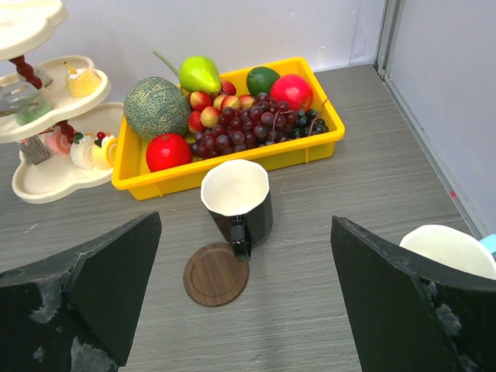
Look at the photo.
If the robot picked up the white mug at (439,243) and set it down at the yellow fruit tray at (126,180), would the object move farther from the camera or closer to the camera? farther
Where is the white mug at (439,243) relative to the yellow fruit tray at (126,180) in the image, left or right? right
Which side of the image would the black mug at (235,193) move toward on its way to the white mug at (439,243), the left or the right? right
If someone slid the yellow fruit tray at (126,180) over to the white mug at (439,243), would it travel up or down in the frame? down
